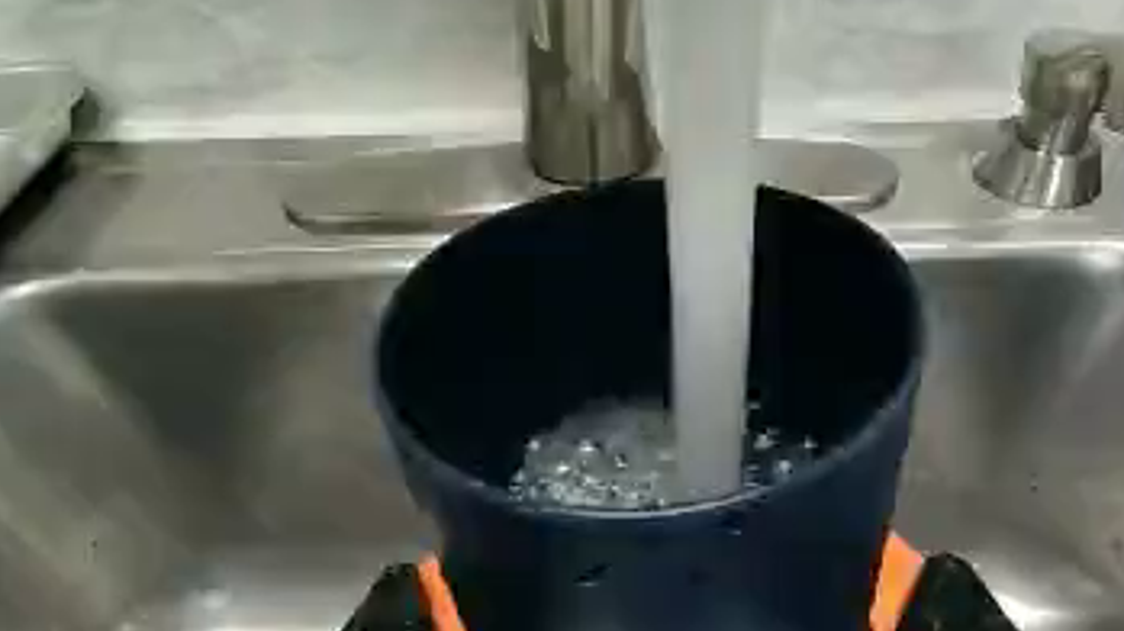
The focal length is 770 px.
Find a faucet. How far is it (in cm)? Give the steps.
Position in the image: (1083, 75)
Opposite edges: (1044, 209), (1115, 36)
Size in the image = sqrt((1115 - 1044)^2 + (209 - 36)^2) = 187 px
Real size ≈ 6.9 cm
Depth = focal length * real size / size in the image = 770 * 6.9 / 187 = 28.4 cm
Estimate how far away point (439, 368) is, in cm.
11.4
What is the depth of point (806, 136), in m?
0.372
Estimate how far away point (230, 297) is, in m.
0.305
